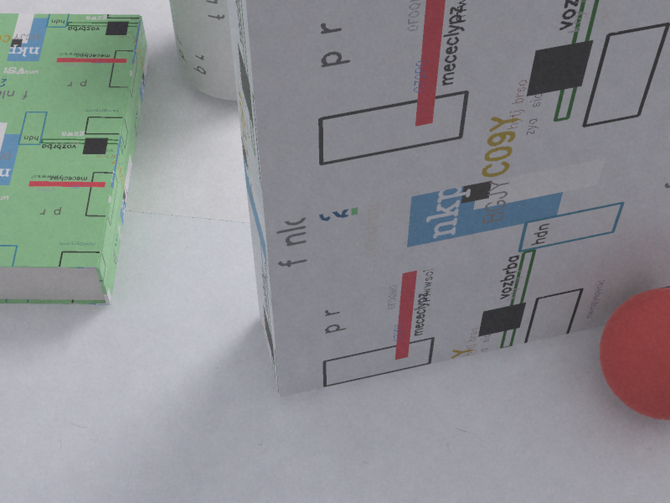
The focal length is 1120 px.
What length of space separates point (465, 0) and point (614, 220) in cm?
16.5

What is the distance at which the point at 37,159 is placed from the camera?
0.584m

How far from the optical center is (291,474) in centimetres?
51.8

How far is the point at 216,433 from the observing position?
530 mm

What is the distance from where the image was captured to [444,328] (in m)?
0.525

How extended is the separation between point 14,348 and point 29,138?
0.114 m

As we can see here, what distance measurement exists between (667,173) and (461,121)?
111mm

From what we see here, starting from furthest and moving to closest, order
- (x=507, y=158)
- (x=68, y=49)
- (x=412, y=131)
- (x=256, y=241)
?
(x=68, y=49) → (x=256, y=241) → (x=507, y=158) → (x=412, y=131)

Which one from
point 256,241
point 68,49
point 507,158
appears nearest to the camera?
point 507,158

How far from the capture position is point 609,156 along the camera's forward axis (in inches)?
17.57

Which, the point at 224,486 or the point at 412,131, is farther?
the point at 224,486

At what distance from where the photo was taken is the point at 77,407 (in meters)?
0.538

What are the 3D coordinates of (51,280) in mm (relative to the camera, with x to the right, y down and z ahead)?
(-142, 14, 558)

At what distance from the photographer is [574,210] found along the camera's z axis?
1.548 feet

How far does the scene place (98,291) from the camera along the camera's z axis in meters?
0.565

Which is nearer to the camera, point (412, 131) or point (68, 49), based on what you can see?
point (412, 131)

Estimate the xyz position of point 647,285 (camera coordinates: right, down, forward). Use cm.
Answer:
(15.2, 1.6, 54.1)

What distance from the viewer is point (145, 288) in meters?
0.578

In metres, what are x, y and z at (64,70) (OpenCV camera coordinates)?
(-0.151, -0.101, 0.622)

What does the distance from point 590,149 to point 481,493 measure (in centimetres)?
17.1

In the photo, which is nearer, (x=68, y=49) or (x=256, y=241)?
(x=256, y=241)

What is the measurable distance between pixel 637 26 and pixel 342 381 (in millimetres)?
233

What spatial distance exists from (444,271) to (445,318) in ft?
0.134
